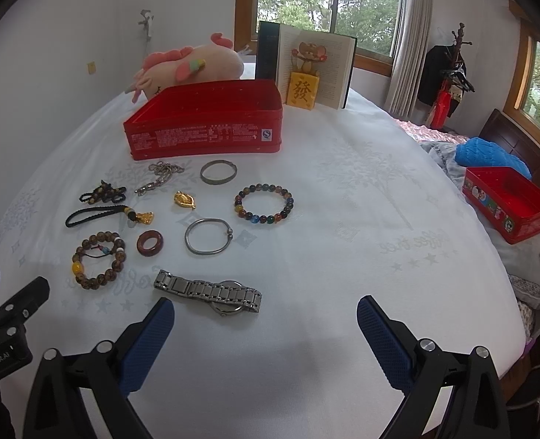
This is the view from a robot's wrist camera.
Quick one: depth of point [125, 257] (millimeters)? 195 mm.
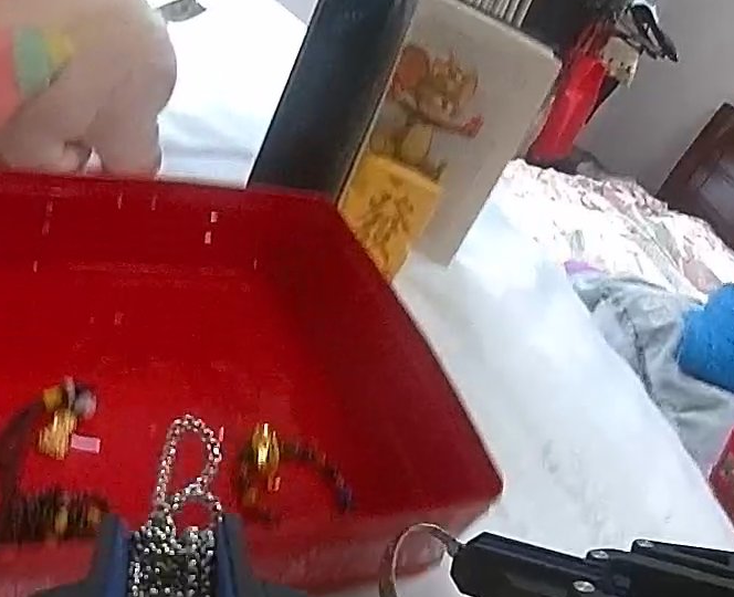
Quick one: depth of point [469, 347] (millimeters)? 511 mm.
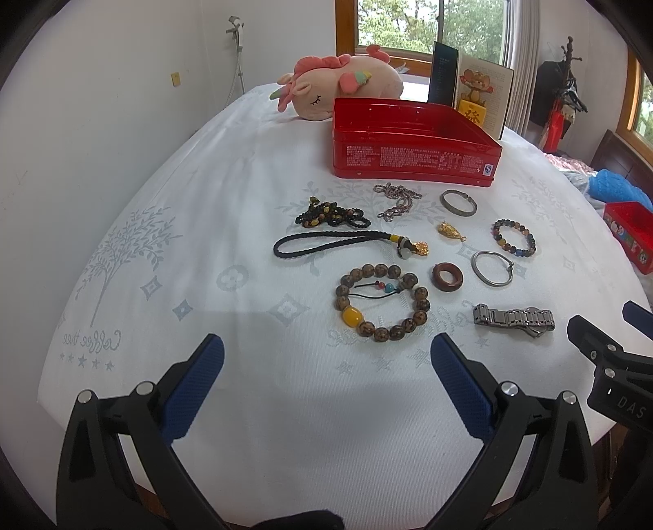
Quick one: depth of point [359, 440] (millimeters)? 134 mm.
